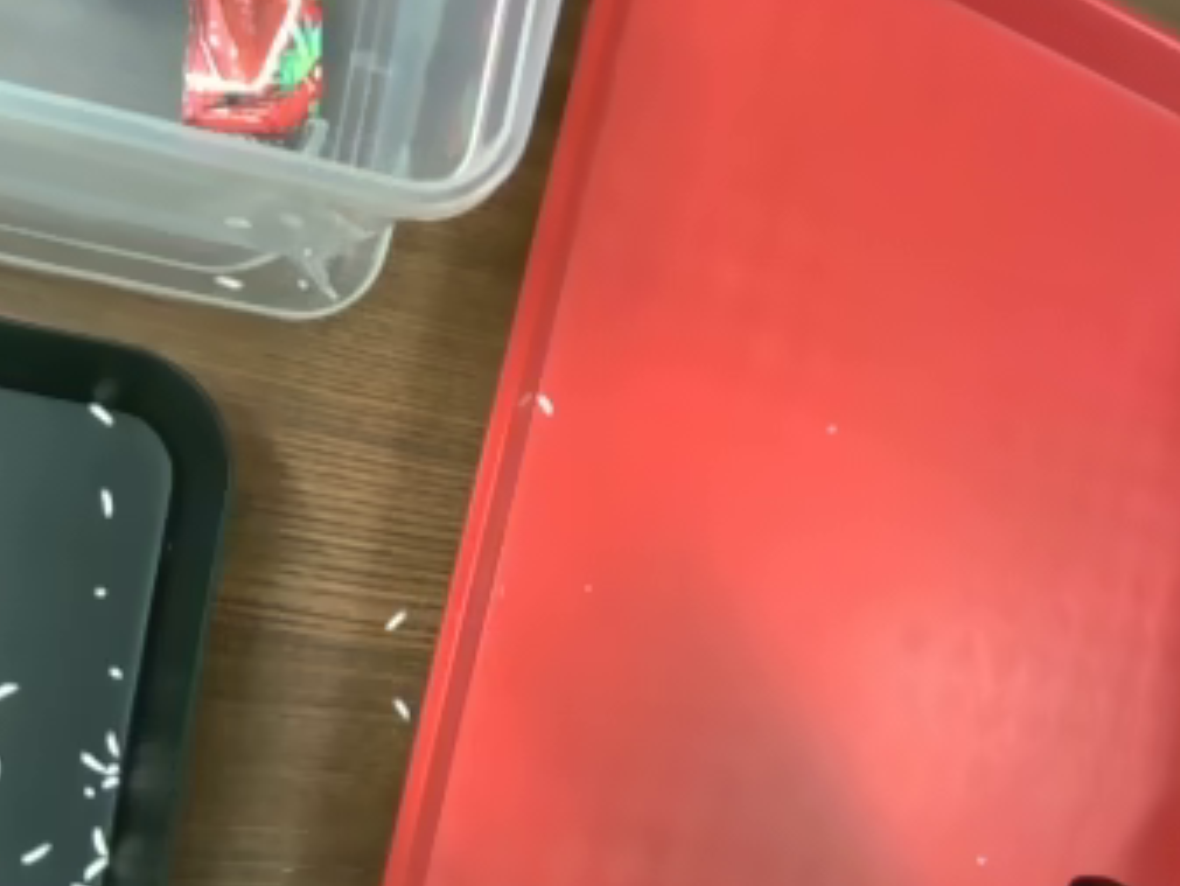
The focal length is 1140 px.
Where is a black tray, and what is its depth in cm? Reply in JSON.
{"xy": [173, 607], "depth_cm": 26.8}
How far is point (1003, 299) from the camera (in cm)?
35.2
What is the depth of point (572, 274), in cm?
30.4
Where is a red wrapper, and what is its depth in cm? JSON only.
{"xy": [250, 12], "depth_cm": 25.7}
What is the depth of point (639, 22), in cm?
30.9
